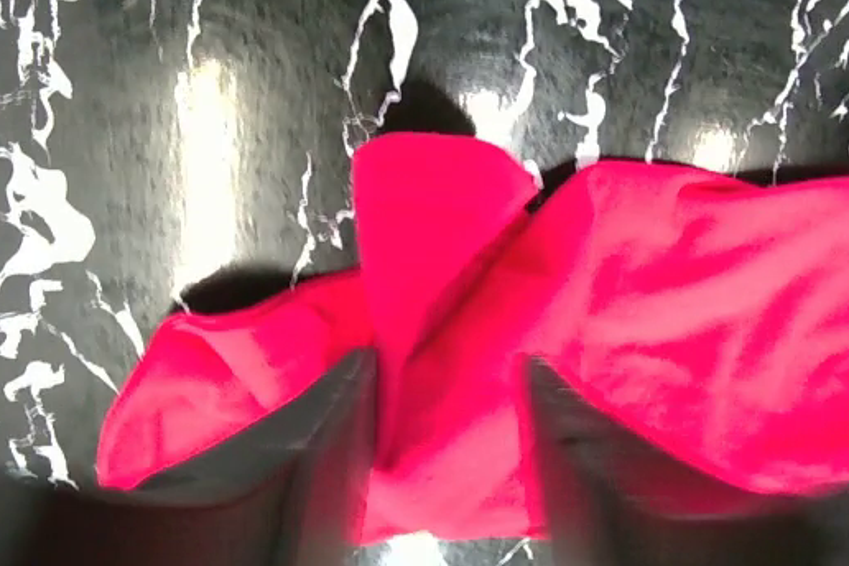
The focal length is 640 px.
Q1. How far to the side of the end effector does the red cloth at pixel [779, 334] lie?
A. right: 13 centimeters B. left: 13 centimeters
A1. A

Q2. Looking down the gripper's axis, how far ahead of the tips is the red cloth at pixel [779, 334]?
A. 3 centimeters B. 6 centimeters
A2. B

